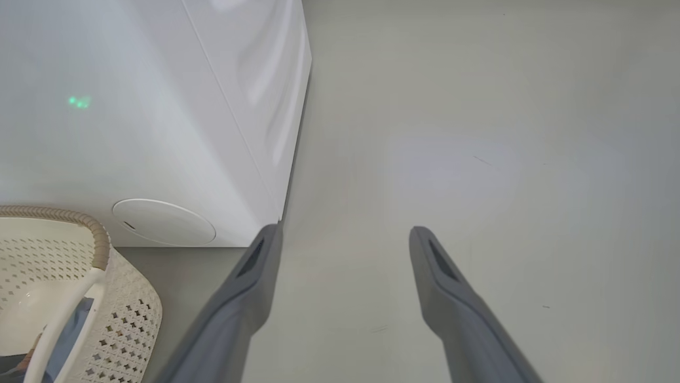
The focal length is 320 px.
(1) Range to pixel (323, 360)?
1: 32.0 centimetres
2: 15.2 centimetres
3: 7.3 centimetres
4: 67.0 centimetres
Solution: 1: 32.0 centimetres
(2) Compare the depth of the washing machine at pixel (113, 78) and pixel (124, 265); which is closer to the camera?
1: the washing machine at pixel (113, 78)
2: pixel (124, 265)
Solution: 1: the washing machine at pixel (113, 78)
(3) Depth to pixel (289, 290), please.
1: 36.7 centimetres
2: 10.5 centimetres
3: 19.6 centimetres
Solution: 1: 36.7 centimetres
